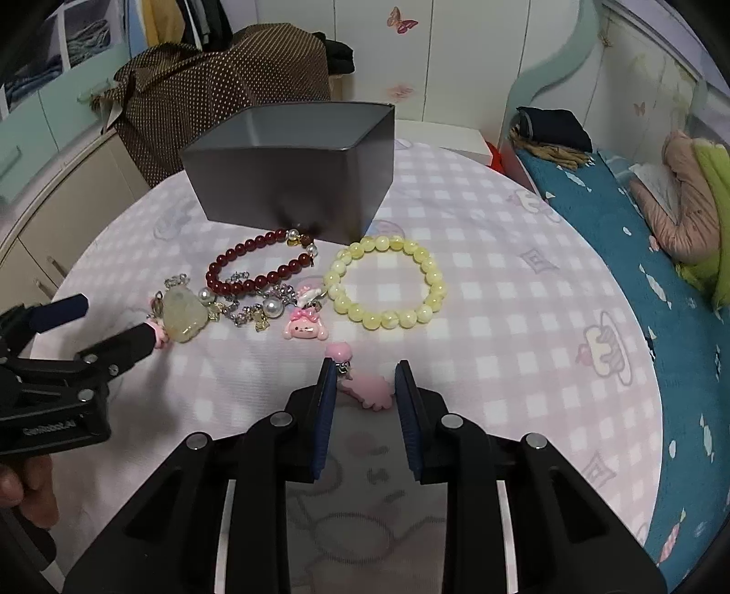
Prompt: closer one? pixel (479, 139) / pixel (155, 300)
Response: pixel (155, 300)

Prompt: i need the depth for pixel (320, 202)
(in meters) Round it.
Response: 0.16

Prompt: 0.4 meters — is pixel (500, 130) closer than that to the camera?
Response: No.

Prompt: Measure the straight-line distance from pixel (319, 252) to pixel (446, 109). (in meters) Round it.
Response: 1.23

Prompt: how about pixel (591, 273), is it farther than 0.3 meters from the camera
Response: No.

Prompt: How far does the camera sit from pixel (446, 109)? (in meters) Round it.
Response: 1.02

Prompt: Can you tell how far pixel (319, 252) is from the camera? (in meters) Round it.
Response: 0.18

Prompt: Say how far pixel (591, 273) is from pixel (320, 202). (in meters) Round it.
Response: 0.20

